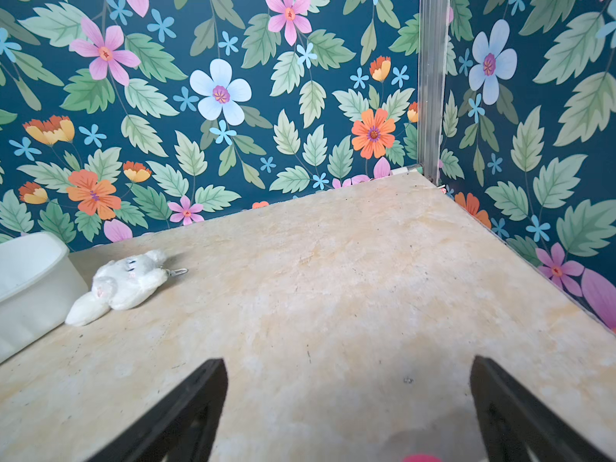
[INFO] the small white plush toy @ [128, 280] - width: 6.0 centimeters
